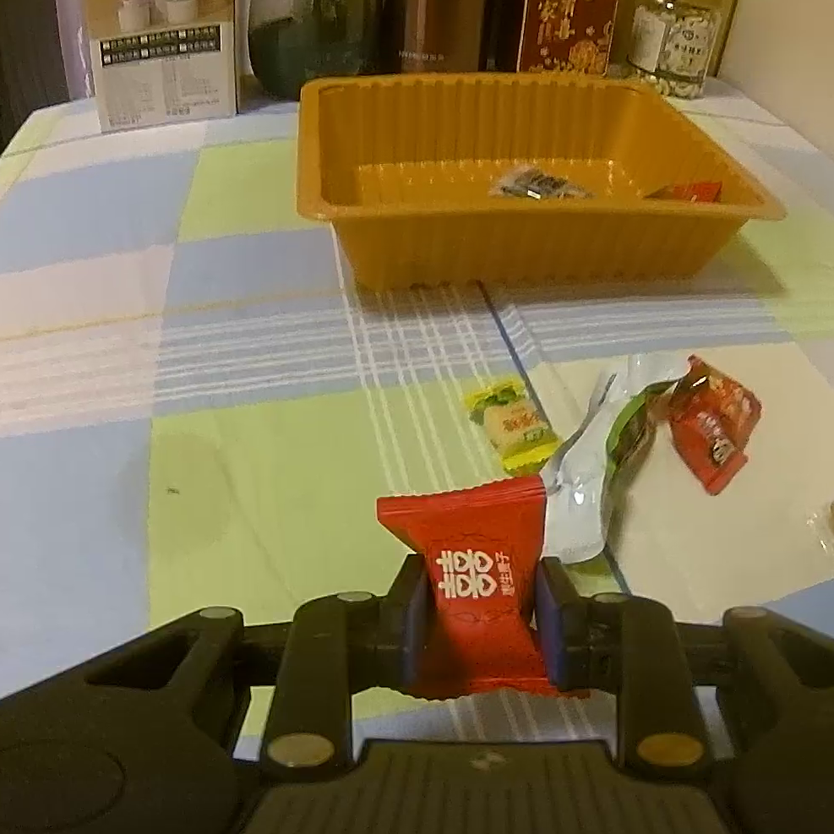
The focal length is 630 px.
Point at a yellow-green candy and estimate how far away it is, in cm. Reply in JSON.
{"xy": [512, 427], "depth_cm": 26.7}
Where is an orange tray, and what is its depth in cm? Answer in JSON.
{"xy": [546, 254], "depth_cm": 33.3}
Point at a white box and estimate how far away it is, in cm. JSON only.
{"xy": [166, 26], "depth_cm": 40.4}
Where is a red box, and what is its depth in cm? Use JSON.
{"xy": [567, 9], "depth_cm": 53.6}
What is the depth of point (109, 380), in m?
0.268
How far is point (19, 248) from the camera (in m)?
0.333
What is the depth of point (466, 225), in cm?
29.9
